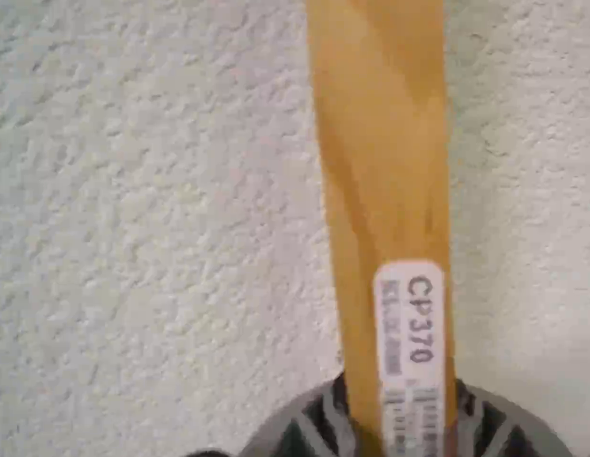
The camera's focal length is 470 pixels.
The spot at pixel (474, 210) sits 15 cm from the camera.
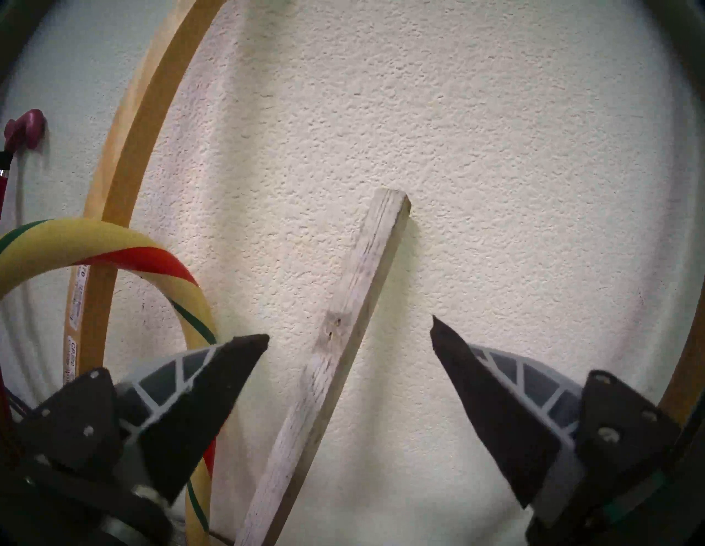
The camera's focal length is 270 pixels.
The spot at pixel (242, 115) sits 17 cm from the camera.
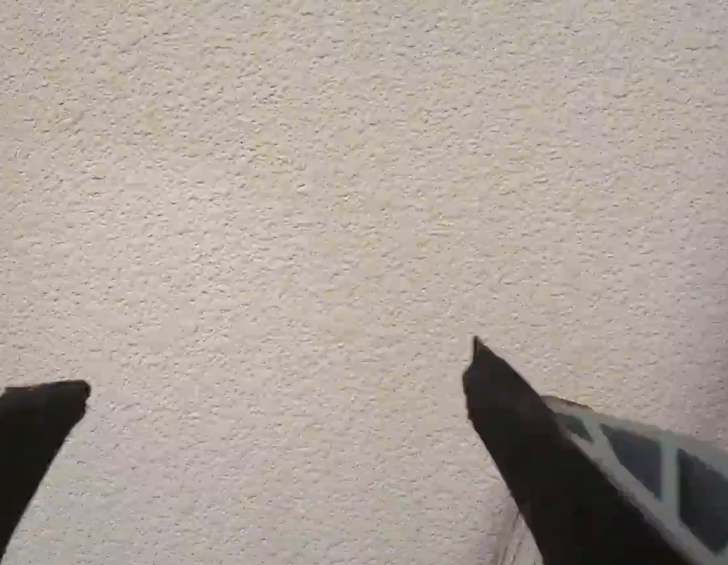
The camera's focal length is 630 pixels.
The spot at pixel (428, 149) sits 29 cm from the camera.
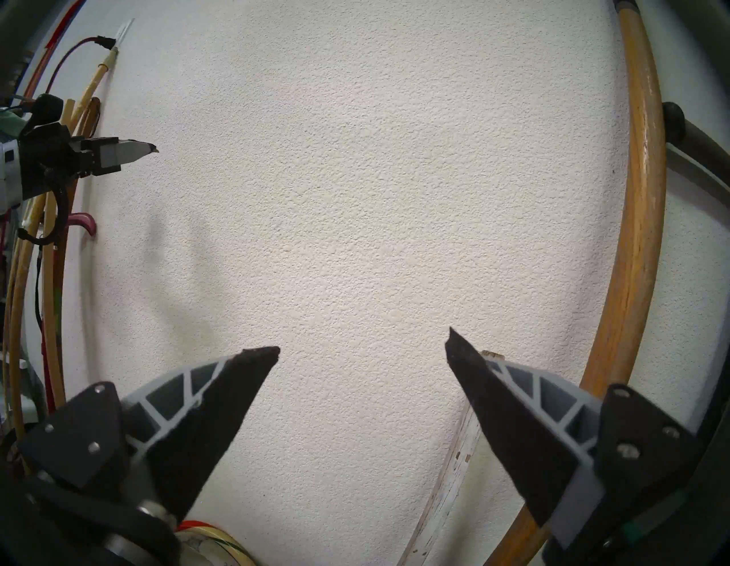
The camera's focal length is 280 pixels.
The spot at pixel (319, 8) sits 32 cm from the camera.
